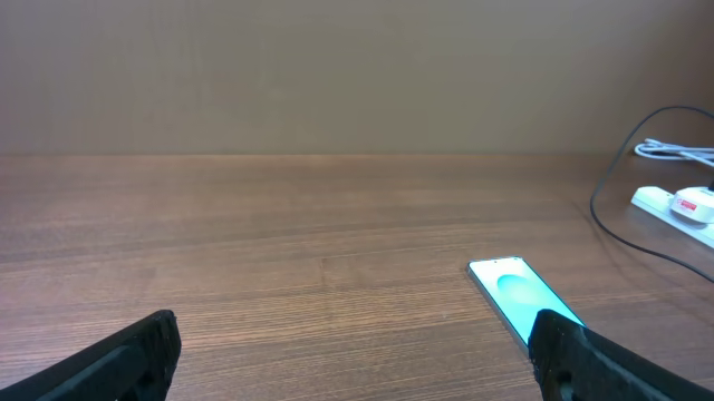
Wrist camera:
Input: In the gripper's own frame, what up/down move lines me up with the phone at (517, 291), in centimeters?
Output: Down: 16.4 cm.
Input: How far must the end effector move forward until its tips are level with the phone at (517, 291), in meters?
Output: Roughly 0.210 m.
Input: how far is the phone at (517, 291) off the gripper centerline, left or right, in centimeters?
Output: Right: 15.7 cm.
